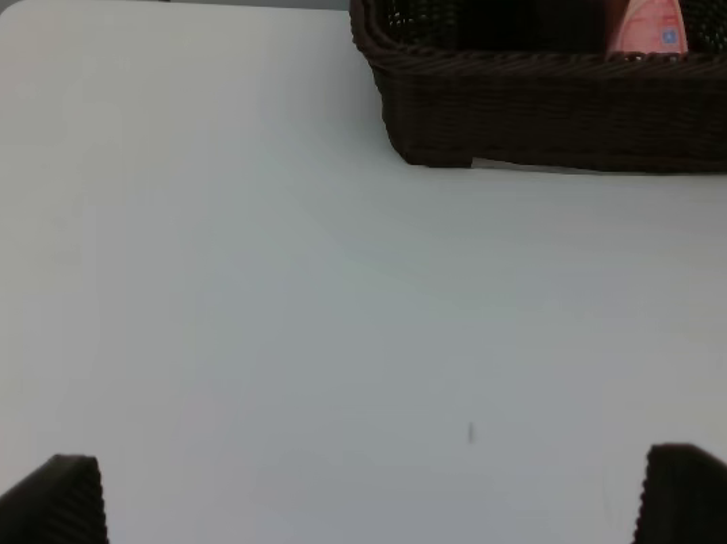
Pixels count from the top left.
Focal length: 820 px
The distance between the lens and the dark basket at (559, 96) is 48 cm.
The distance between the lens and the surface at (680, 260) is 50 cm.
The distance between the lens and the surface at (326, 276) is 48 cm.
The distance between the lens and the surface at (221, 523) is 38 cm.
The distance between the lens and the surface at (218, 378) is 43 cm.
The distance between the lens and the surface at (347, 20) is 64 cm.
